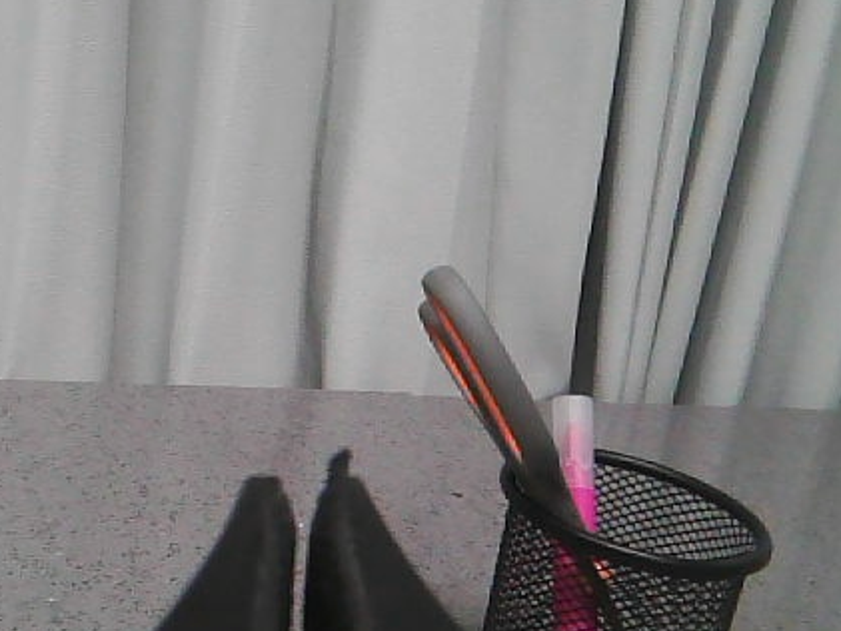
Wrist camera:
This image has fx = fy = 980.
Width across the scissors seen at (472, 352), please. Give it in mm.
19 millimetres
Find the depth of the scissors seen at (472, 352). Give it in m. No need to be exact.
Depth: 0.31 metres.
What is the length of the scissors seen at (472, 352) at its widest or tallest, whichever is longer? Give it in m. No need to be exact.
That's around 0.09 metres.
